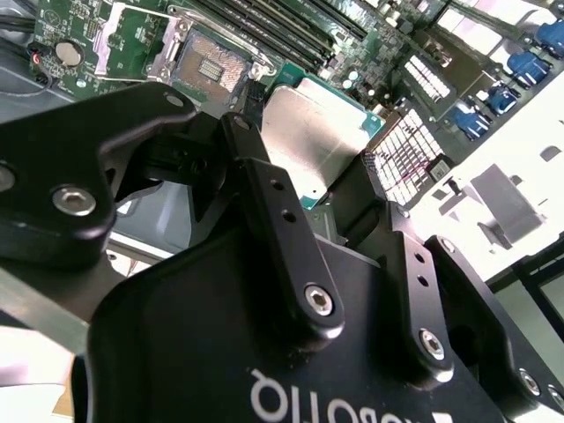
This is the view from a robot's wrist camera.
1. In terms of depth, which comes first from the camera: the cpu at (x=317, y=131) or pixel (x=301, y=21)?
cpu at (x=317, y=131)
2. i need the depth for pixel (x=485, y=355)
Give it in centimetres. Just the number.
9.9
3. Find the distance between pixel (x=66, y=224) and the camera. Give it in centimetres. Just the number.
6.0
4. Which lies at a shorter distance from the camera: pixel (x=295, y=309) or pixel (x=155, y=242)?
pixel (x=295, y=309)
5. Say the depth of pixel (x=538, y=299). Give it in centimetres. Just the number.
139.5
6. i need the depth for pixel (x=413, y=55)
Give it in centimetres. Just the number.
29.8
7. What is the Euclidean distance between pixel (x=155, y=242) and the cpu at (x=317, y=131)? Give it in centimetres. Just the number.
16.9
